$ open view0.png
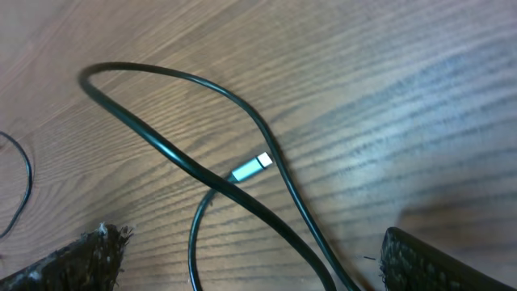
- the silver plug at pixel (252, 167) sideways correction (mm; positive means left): 3
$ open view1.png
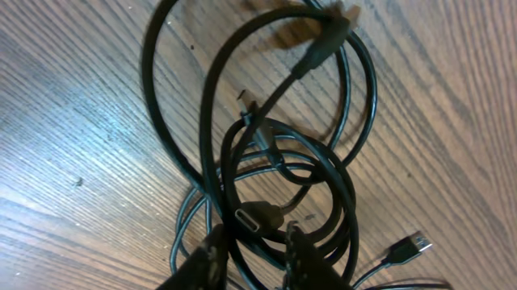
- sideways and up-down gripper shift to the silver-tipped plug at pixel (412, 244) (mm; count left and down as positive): (-147, 123)
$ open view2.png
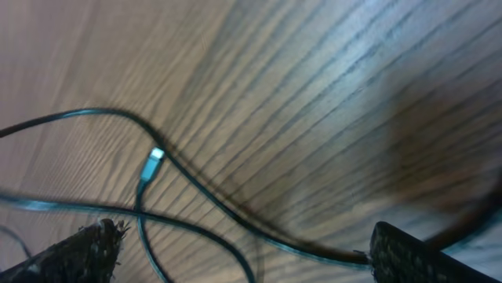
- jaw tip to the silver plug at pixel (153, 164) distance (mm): 114
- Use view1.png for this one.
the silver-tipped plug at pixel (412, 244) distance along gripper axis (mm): 111
